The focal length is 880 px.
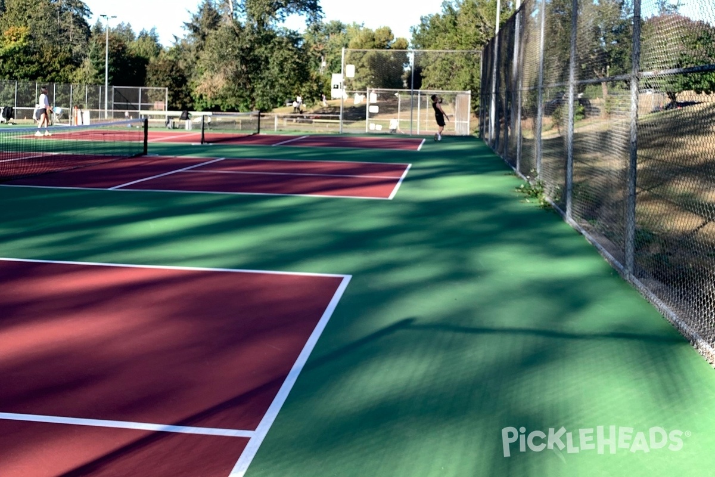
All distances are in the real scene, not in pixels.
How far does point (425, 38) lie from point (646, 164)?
66364 mm

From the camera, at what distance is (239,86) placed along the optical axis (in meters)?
52.6

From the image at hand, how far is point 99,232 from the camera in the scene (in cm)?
1065

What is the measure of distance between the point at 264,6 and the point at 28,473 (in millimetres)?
50178

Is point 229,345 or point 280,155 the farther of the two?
point 280,155

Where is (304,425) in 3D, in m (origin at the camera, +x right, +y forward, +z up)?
(-0.29, 4.75, -1.01)

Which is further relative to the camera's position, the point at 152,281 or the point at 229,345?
the point at 152,281

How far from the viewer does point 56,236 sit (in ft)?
34.1

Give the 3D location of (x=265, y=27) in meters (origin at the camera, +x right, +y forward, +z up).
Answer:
(-5.56, 52.91, 12.72)

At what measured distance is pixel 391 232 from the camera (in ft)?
35.9

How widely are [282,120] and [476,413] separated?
132 ft

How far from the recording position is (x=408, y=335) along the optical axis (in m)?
6.45

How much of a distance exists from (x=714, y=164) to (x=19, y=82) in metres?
44.1

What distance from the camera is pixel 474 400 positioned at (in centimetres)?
512

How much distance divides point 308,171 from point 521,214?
709 cm

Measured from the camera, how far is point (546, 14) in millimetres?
13750

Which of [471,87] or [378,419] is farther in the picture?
[471,87]

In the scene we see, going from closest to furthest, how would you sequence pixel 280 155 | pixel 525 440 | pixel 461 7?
pixel 525 440 → pixel 280 155 → pixel 461 7

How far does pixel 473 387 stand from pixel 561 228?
6.49m

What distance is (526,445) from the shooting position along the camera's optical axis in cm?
451

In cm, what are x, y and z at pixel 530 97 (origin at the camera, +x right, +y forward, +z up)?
(321, 1623, 261)

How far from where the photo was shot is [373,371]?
18.4 ft

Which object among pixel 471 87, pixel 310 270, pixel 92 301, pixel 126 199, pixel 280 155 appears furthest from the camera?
pixel 471 87
